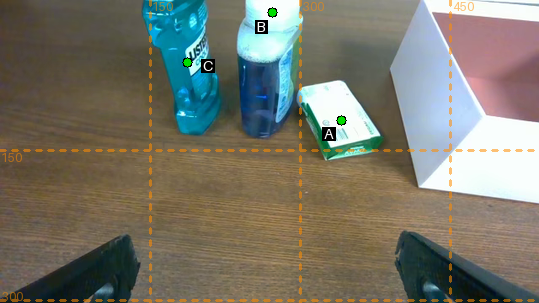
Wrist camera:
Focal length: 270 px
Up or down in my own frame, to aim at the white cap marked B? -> up
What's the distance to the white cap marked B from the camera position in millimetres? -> roughly 201 mm
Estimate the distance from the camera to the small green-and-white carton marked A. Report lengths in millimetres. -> roughly 268 mm
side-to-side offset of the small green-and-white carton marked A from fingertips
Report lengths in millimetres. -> 69 mm right
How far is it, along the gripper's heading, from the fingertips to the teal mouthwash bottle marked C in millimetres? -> roughly 156 mm
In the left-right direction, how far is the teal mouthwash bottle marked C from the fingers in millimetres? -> 66 mm left
